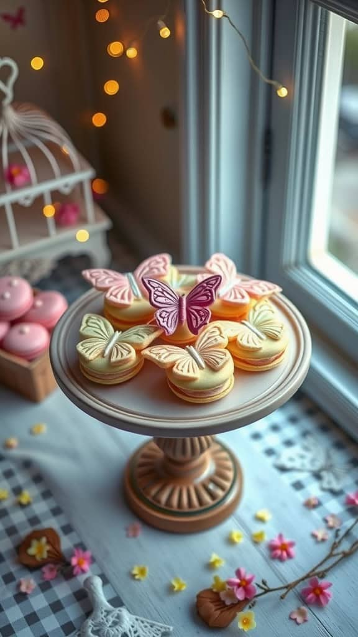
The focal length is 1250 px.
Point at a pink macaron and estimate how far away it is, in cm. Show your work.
Pixel: (46, 309)
Endpoints: (24, 321), (64, 297)
Apparent size = √((64 − 24)² + (321 − 297)²) = 47 px
True size ≈ 4.6 cm
Distance = focal length × true size ÷ apparent size = 1250 × 4.6 ÷ 47 = 122.3 cm
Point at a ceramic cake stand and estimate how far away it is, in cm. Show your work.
Pixel: (176, 425)
Endpoints: (59, 385), (270, 412)
Apparent size = √((270 − 59)² + (412 − 385)²) = 213 px
True size ≈ 17.9 cm
Distance = focal length × true size ÷ apparent size = 1250 × 17.9 ÷ 213 = 105.0 cm
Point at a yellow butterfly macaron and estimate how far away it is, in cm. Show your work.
Pixel: (197, 366)
Endpoints: (143, 355), (233, 371)
Apparent size = √((233 − 143)² + (371 − 355)²) = 91 px
True size ≈ 7.3 cm
Distance = focal length × true size ÷ apparent size = 1250 × 7.3 ÷ 91 = 100.3 cm
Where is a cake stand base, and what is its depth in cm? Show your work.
Pixel: (183, 483)
Endpoints: (125, 484), (242, 481)
Apparent size = √((242 − 125)² + (484 − 481)²) = 117 px
True size ≈ 10.6 cm
Distance = focal length × true size ÷ apparent size = 1250 × 10.6 ÷ 117 = 113.2 cm
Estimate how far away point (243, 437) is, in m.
1.211
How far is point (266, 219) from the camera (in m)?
1.248
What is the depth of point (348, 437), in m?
1.207
